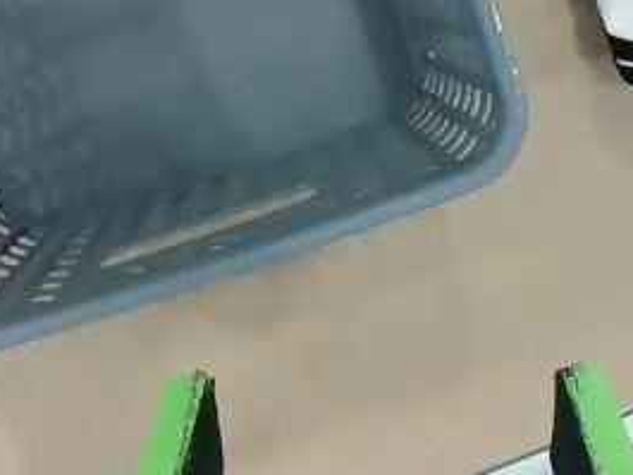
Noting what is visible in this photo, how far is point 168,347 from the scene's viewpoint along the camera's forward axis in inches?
15.97

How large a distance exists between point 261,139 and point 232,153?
0.047 ft

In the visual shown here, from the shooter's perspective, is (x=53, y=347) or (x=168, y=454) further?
(x=53, y=347)

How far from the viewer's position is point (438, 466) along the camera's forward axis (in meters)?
0.43

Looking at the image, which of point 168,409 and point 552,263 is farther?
point 552,263

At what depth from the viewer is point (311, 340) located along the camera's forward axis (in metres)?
0.41

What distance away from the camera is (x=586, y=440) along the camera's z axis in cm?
12.0

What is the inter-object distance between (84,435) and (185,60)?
0.19m

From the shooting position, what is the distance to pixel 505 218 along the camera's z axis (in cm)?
39.6

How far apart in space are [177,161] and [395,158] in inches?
4.53

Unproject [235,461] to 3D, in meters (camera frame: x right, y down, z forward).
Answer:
(-0.041, 0.113, 0.422)

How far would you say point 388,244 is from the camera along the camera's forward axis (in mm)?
397

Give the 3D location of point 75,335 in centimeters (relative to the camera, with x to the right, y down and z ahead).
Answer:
(-11.5, 4.8, 40.2)

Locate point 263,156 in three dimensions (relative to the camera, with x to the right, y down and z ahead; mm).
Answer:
(-23, -36, 379)

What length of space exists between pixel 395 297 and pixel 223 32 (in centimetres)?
14.5

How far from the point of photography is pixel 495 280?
40.4 cm

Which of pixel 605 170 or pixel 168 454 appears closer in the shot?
pixel 168 454

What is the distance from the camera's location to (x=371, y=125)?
37.4 cm

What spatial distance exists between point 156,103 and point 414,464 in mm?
217

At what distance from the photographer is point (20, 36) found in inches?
14.24

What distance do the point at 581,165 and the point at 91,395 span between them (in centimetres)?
25.9
